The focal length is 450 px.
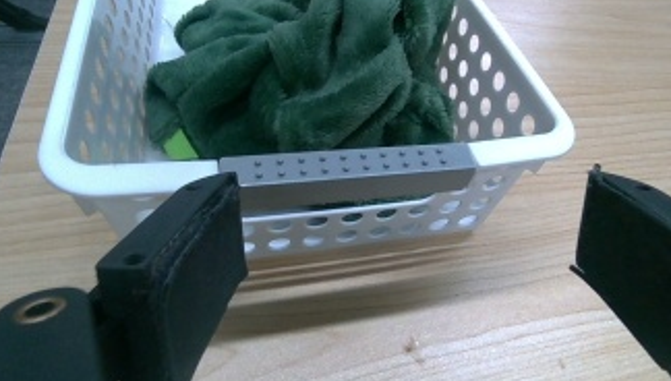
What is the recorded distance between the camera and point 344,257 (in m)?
0.202

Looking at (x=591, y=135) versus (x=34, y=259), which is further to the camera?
(x=591, y=135)

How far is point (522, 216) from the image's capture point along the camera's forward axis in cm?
22.6

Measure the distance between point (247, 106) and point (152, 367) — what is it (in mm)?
131

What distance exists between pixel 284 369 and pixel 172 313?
0.113 m

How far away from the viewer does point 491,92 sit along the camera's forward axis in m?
0.198

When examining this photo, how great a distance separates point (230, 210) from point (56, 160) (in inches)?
2.74

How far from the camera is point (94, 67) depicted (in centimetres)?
16.3

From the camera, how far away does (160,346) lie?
0.224ft

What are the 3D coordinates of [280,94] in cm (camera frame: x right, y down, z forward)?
(-2.1, -3.8, 17.5)

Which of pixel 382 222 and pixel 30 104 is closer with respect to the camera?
pixel 382 222

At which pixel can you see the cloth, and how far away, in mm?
(322, 59), 175 mm

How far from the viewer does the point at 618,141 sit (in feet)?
0.887

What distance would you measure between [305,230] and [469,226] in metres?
0.079

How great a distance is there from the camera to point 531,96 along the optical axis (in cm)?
17.3

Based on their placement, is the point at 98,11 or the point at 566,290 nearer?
the point at 98,11

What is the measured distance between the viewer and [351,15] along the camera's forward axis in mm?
171

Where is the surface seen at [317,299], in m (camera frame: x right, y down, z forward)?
(-0.007, 0.045, 0.190)
